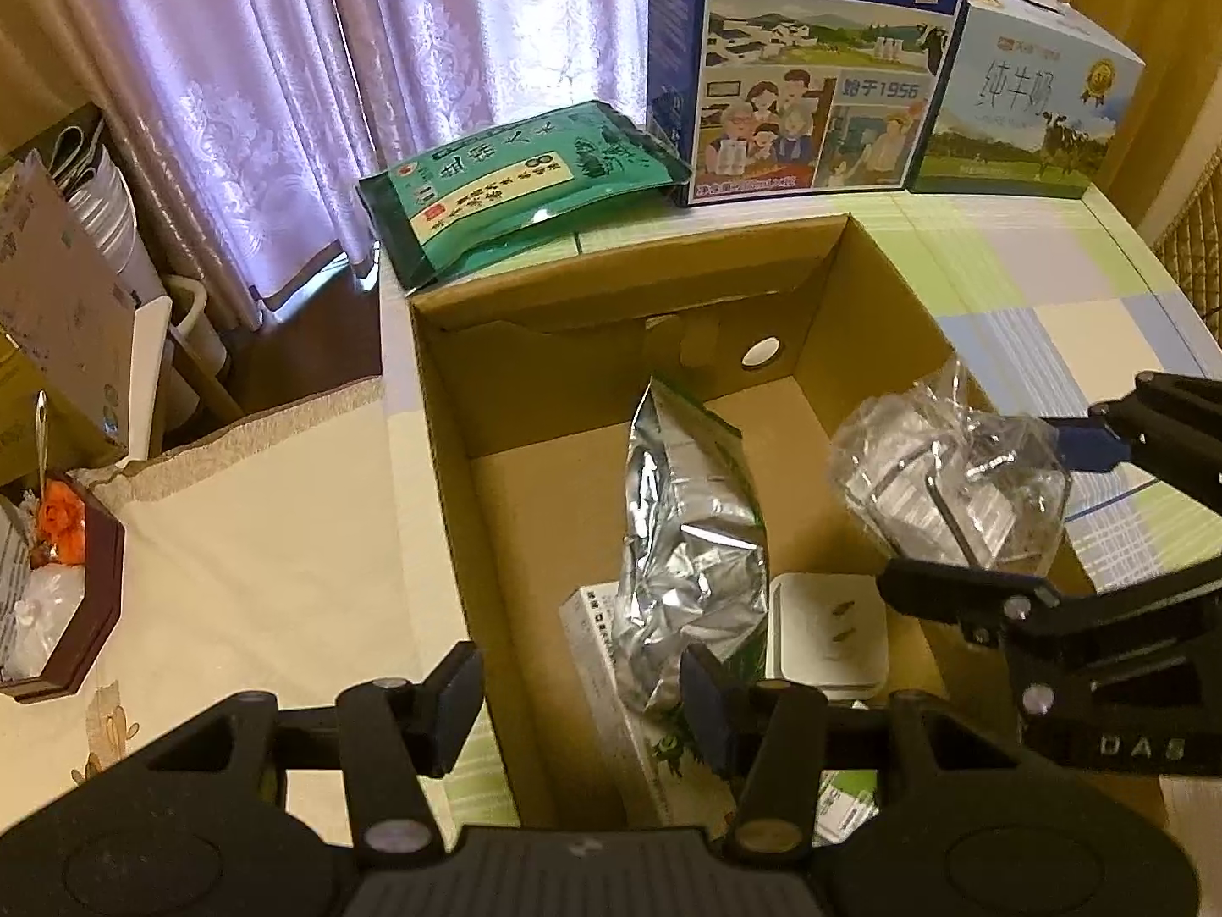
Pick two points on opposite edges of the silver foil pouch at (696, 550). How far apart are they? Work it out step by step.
Real span ≈ 6.1 cm
Endpoints: (624, 544), (765, 556)
Span in pixels = √((765 - 624)² + (556 - 544)²) = 142 px
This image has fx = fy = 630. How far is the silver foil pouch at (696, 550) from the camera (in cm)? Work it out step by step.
Distance = focal length × real span / span in pixels = 630 × 6.1 / 142 = 27.1 cm
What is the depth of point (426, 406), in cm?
21.6
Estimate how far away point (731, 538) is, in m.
0.265
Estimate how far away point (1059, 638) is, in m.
0.106
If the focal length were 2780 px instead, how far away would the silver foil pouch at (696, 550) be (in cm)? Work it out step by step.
Distance = focal length × real span / span in pixels = 2780 × 6.1 / 142 = 119.4 cm
